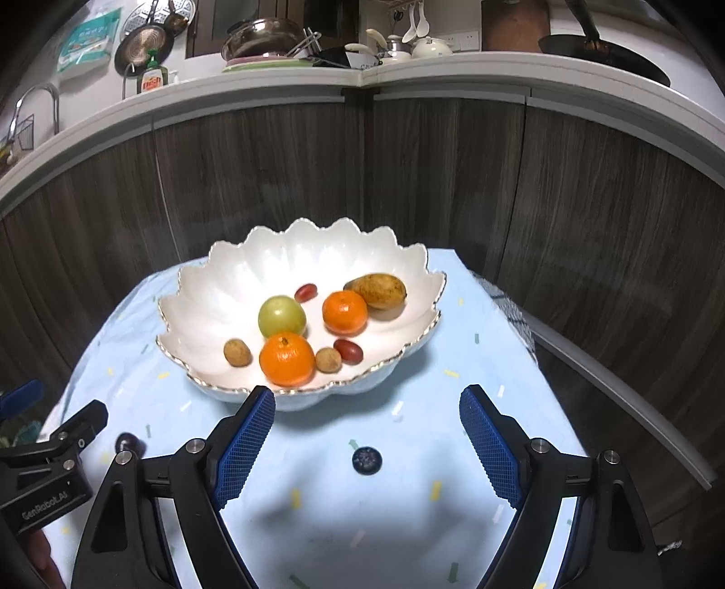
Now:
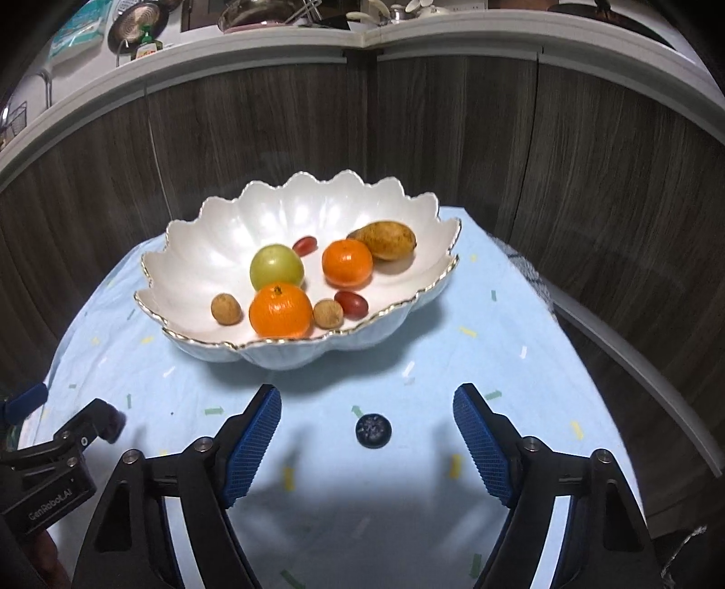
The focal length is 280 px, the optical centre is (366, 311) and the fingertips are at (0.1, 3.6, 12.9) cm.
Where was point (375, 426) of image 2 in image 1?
[368, 456]
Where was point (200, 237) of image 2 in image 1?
[210, 280]
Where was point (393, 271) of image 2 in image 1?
[385, 318]
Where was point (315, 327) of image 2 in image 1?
[317, 371]
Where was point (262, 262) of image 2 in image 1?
[269, 312]
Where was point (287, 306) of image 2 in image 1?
[293, 355]
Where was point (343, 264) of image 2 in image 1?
[341, 315]
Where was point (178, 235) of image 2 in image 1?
[189, 279]
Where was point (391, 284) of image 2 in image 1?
[383, 331]
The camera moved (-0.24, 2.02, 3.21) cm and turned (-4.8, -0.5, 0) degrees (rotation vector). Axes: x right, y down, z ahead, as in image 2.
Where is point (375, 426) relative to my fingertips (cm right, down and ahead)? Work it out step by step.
Match in image 1: (368, 456)
Lens distortion: too large to triangulate
Depth ≈ 15.4 cm
Right of the camera ≈ 0.5 cm
Down from the camera ≈ 6.7 cm
From the fingertips = (right, down, depth) - fingertips = (0.5, 6.7, 15.4) - (0.1, 3.6, 12.9) = (0.4, 3.1, 2.5) cm
Is that point where the fingertips would close? no
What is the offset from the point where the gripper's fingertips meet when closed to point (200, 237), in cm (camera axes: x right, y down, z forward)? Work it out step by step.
Match in image 1: (210, 280)
Lens distortion: too large to triangulate
Depth ≈ 26.5 cm
Right of the camera ≈ -18.5 cm
Down from the camera ≈ -8.2 cm
From the fingertips = (right, down, depth) - fingertips = (-18.5, -8.2, 26.5) - (0.1, 3.6, 12.9) = (-18.6, -11.8, 13.6) cm
Is that point where the fingertips would close? no
